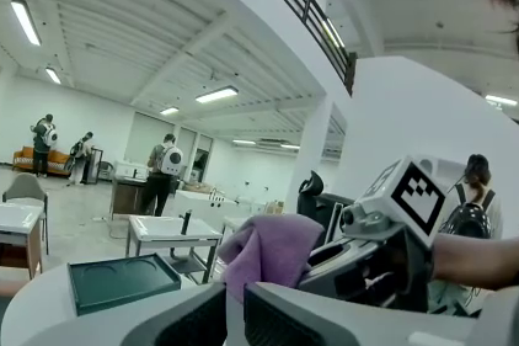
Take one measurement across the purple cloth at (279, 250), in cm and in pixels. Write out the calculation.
Actual size ≈ 7.8 cm
Edges: (228, 264), (317, 240)
Apparent size = sqrt((317 - 228)^2 + (264 - 240)^2) = 92 px
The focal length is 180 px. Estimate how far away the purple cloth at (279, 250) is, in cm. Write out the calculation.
Distance from the camera = focal length * actual size / apparent size = 180 * 7.8 / 92 = 15.3 cm
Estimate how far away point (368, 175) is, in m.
2.452
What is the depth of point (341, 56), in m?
2.601
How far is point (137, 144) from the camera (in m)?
4.819
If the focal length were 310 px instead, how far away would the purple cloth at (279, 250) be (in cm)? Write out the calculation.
Distance from the camera = focal length * actual size / apparent size = 310 * 7.8 / 92 = 26.3 cm
